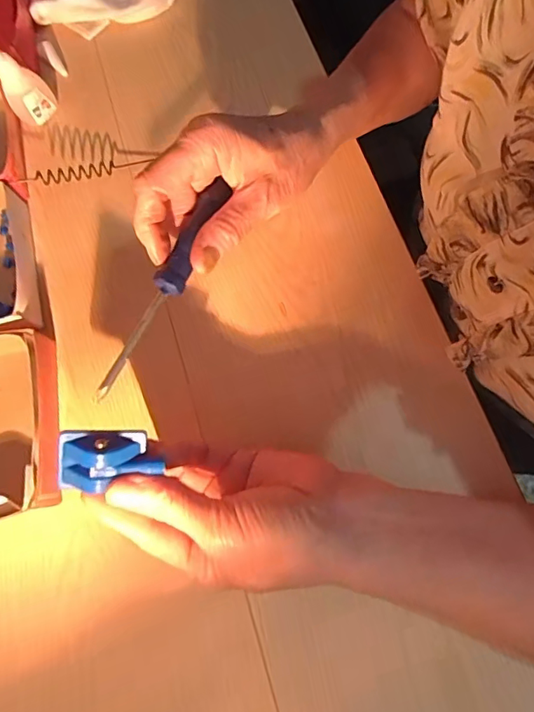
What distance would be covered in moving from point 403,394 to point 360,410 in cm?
3.4

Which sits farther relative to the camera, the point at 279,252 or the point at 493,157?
the point at 279,252

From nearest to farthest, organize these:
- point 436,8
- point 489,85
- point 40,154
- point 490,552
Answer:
point 489,85 → point 490,552 → point 436,8 → point 40,154

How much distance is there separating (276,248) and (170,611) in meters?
0.259

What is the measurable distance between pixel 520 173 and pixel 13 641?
41.4 cm

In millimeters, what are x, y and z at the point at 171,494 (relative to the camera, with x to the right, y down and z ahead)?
(-49, 71, 278)

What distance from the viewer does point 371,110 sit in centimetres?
33.1

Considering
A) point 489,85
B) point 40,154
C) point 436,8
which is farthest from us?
point 40,154

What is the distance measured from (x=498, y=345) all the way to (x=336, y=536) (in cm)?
13.7

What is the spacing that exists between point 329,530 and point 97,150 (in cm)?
35.6

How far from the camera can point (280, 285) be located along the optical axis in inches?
14.89

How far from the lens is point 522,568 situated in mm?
266

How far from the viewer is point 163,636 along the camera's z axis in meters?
0.344

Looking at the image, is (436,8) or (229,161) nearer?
(229,161)

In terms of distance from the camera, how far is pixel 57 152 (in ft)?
1.355

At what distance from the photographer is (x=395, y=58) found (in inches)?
13.19

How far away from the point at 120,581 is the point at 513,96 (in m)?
0.382

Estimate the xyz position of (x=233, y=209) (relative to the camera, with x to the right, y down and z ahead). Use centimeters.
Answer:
(-1.9, -8.7, 27.5)

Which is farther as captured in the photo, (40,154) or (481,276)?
(40,154)

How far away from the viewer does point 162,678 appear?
33.7 centimetres

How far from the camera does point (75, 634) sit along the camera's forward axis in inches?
13.76

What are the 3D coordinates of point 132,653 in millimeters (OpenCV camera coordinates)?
(-81, 181, 343)

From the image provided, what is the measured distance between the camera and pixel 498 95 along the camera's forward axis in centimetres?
23.8
